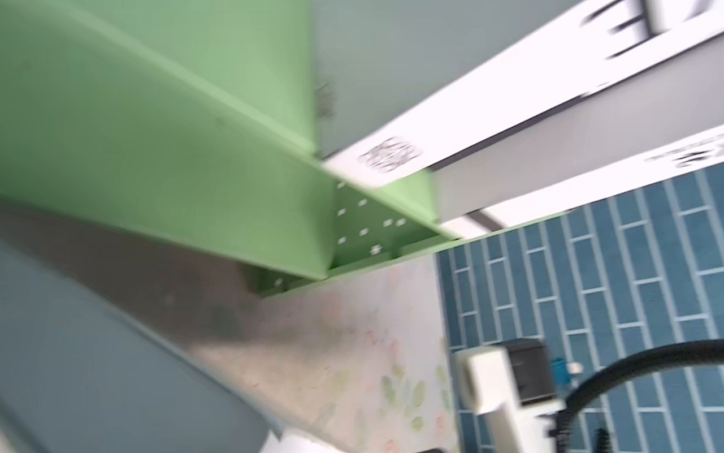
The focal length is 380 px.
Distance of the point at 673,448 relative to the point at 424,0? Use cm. approx 72.2 centimeters
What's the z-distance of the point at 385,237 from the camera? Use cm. About 35.1 centimeters from the camera.
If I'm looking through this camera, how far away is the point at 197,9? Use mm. 154 millimeters, roughly.
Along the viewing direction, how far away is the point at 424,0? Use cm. 15.2 centimeters, roughly.
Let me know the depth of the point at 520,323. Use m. The camera is 0.728 meters from the point at 520,323.
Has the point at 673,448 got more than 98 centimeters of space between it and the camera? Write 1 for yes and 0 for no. 0
